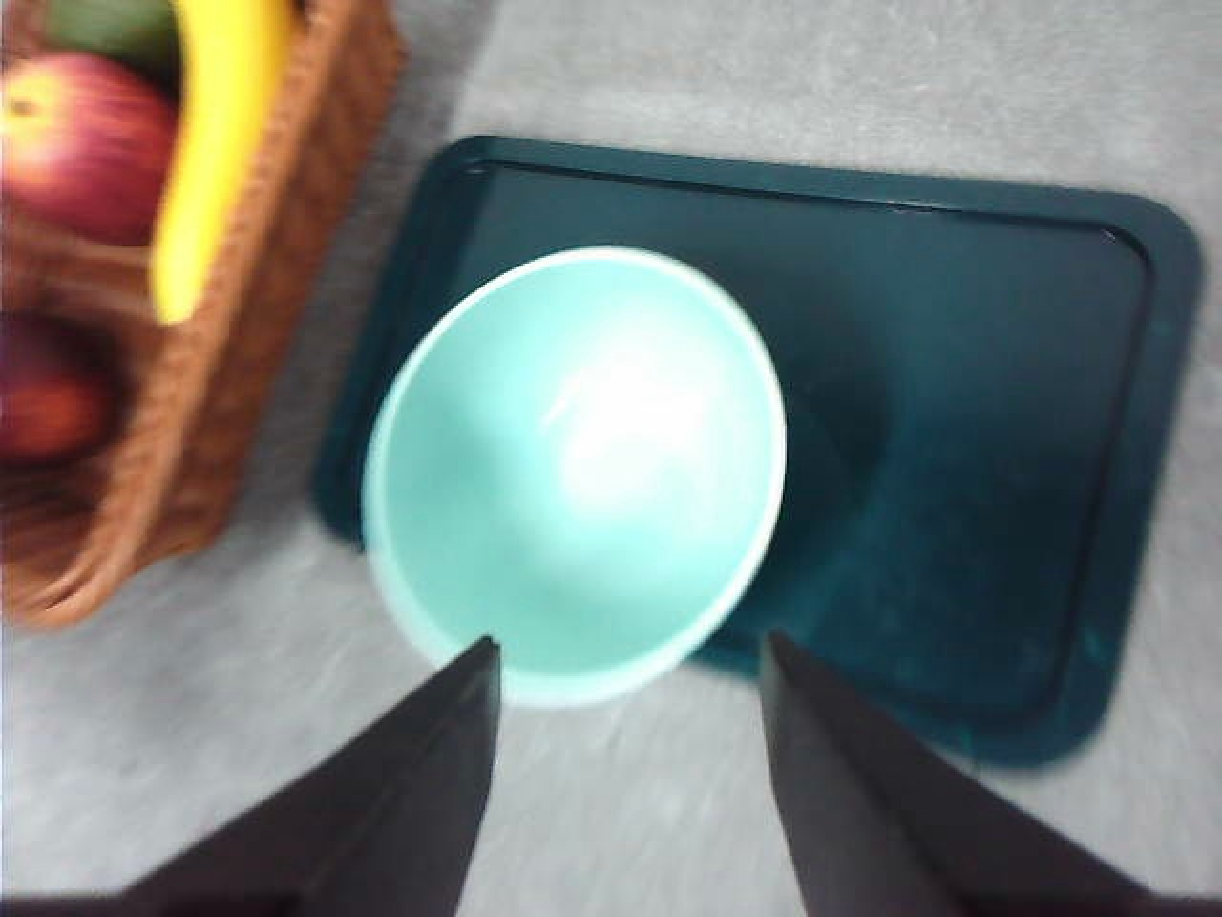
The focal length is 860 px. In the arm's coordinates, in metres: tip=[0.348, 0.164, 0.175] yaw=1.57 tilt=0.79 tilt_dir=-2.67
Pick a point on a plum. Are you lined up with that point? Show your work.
Plum: pixel (48, 392)
Where the gripper would land if lowered vertically: (826, 701)
Offset right in the picture: about -0.271 m
Offset up in the picture: about 0.109 m
Picture right, in the arm's axes = (cos(yaw), sin(yaw)) = (cos(1.57), sin(1.57)) = (0.001, 1.000)
Picture up, in the arm's axes = (-sin(yaw), cos(yaw)) = (-1.000, 0.001)
Move = offset right * picture right + offset up * picture up = -0.271 * (0.001, 1.000) + 0.109 * (-1.000, 0.001) = (-0.109, -0.271) m
New position = tip + move = (0.348, 0.164) + (-0.109, -0.271) = (0.239, -0.107) m
Length of the move = sqrt((-0.109)^2 + (-0.271)^2) = 0.292 m
Lined up (within 0.02 m)? 0.292 >= 0.02, so no
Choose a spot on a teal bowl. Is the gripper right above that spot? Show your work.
Teal bowl: pixel (575, 461)
Where the gripper would land if lowered vertically: (826, 701)
Offset right in the picture: about -0.075 m
Offset up in the picture: about 0.075 m
Picture right, in the arm's axes = (cos(yaw), sin(yaw)) = (cos(1.57), sin(1.57)) = (0.001, 1.000)
Picture up, in the arm's axes = (-sin(yaw), cos(yaw)) = (-1.000, 0.001)
Move = offset right * picture right + offset up * picture up = -0.075 * (0.001, 1.000) + 0.075 * (-1.000, 0.001) = (-0.075, -0.075) m
New position = tip + move = (0.348, 0.164) + (-0.075, -0.075) = (0.273, 0.089) m
Length of the move = sqrt((-0.075)^2 + (-0.075)^2) = 0.106 m
Lined up (within 0.02 m)? 0.106 >= 0.02, so no
